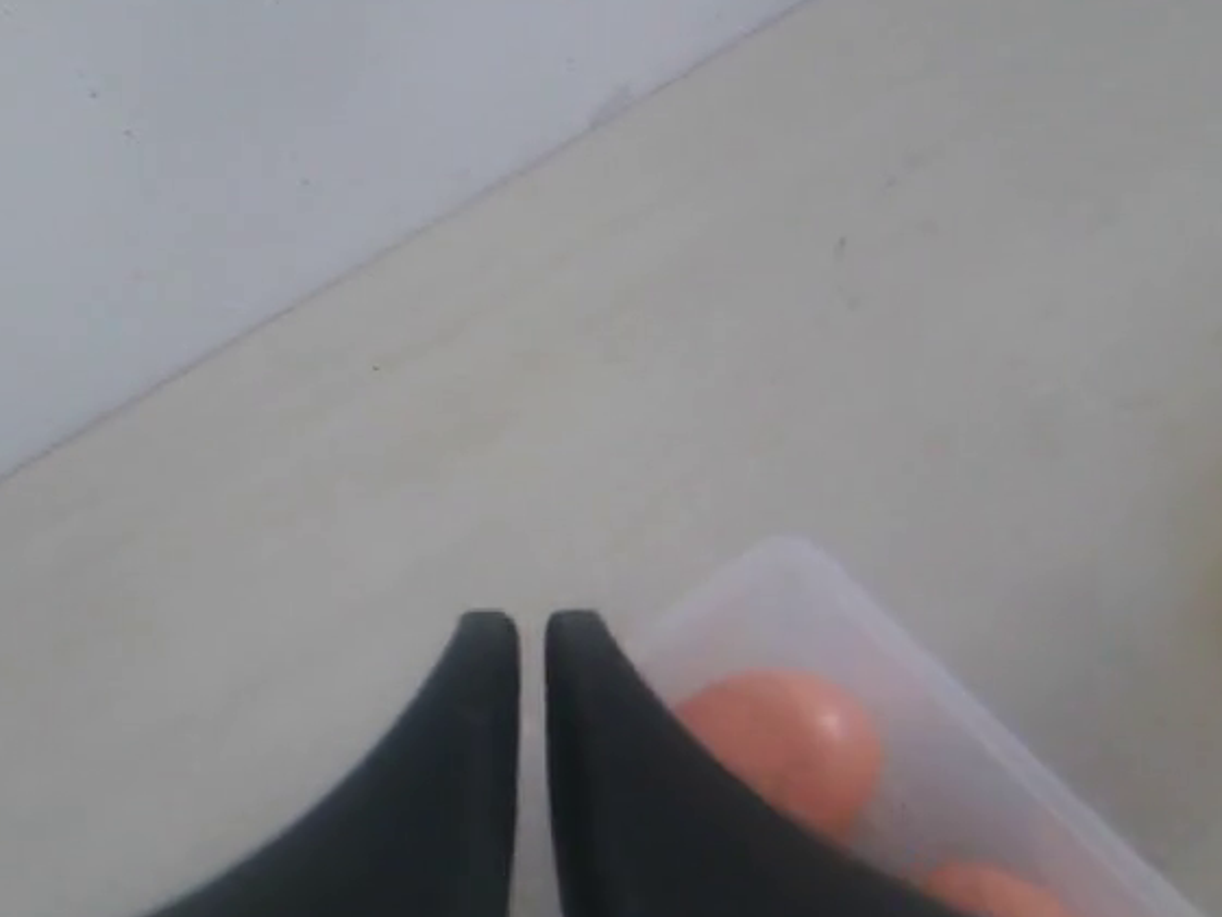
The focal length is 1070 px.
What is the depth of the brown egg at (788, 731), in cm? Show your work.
Real size ~ 4.1 cm
Endpoints: (723, 680), (870, 796)
Size in pixels = sqrt((870 - 723)**2 + (796 - 680)**2) = 187 px
Distance from the camera = focal length * real size / size in pixels = 1070 * 4.1 / 187 = 23.5 cm
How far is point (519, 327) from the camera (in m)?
0.37
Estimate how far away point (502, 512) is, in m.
0.33
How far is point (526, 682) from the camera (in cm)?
29.9
